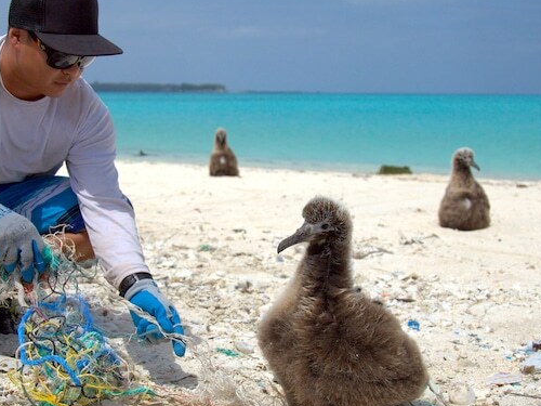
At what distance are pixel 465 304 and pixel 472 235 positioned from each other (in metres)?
2.93

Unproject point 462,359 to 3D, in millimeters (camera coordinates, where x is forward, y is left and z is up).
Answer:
(4554, -1141, -937)

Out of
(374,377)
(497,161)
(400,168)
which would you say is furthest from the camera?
(497,161)

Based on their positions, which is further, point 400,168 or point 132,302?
point 400,168

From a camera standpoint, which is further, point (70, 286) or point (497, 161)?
point (497, 161)

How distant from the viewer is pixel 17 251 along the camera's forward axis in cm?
357

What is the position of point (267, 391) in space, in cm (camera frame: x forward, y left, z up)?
(409, 2, -102)

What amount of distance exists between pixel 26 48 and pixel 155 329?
1555 millimetres

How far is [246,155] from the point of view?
24546mm

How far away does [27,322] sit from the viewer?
357 cm

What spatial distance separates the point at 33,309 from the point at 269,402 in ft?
4.27

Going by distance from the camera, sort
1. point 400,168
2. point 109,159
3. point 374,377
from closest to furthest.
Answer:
1. point 374,377
2. point 109,159
3. point 400,168

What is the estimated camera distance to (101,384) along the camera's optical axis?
342 cm

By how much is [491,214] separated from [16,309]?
693 cm

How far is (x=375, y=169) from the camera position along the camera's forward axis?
782 inches

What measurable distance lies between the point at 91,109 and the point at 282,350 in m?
1.78

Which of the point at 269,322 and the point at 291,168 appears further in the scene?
the point at 291,168

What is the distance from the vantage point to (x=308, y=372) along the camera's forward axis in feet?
12.0

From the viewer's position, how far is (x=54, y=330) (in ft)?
11.9

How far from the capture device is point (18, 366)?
3.82m

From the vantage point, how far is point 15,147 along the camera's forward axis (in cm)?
416

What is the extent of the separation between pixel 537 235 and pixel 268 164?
43.8ft

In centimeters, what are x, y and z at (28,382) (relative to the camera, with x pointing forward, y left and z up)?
(366, 118, -88)
